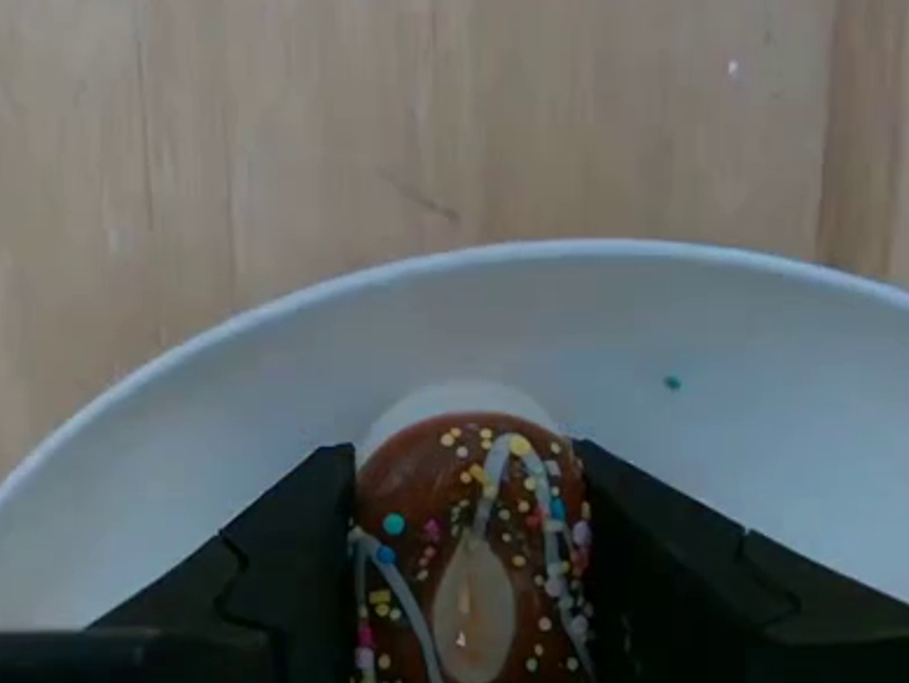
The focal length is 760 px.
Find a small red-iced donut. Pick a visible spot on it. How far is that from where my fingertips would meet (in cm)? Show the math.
Where the fingertips would meet: at (447, 460), depth ≈ 11.0 cm
Small red-iced donut: at (473, 670), depth ≈ 8.3 cm
Ahead = object depth - fingertip depth = 8.3 - 11.0 = -2.7 cm
Right of the fingertips ≈ 0.0 cm
Down from the fingertips ≈ 1.9 cm
Straight-line distance = √(ahead² + right² + down²) = √((-2.7)² + 0.0² + 1.9²) = 3.3 cm
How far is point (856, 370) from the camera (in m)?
0.09
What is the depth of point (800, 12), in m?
0.10
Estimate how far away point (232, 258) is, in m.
0.11
